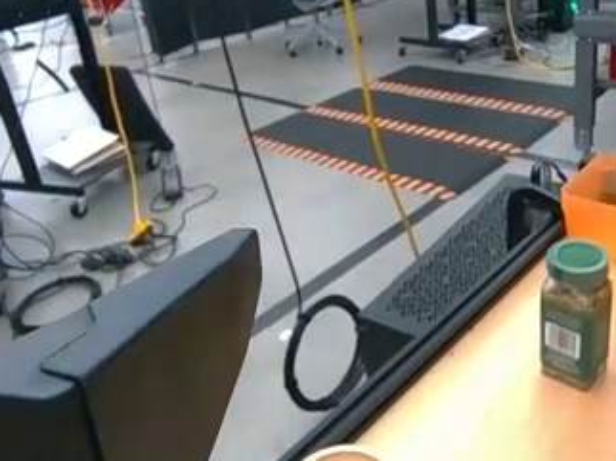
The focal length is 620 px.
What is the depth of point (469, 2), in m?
4.937
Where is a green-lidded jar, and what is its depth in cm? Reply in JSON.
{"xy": [576, 291], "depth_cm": 44.7}
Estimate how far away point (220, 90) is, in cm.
436.1
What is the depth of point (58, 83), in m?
3.421
